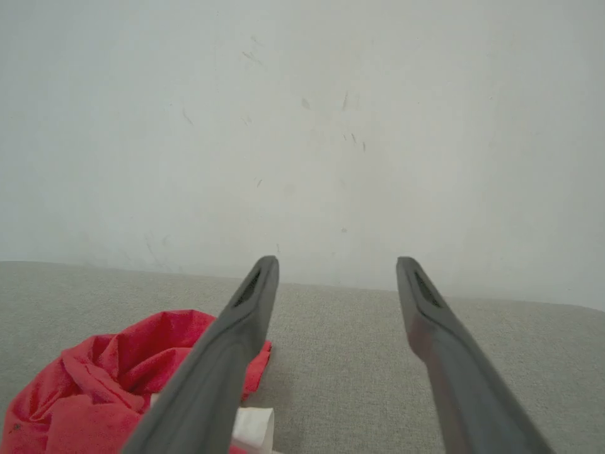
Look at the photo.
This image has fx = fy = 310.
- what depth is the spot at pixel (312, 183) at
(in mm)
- 537 millimeters
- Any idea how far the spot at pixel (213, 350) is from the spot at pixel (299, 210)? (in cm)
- 49.0 centimeters
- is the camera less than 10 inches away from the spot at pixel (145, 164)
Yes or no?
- No
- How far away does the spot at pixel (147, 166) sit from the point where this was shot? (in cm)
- 58.5 centimeters
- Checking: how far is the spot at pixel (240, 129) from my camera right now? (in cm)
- 52.7 centimeters
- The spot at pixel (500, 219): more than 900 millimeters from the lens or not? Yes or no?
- No
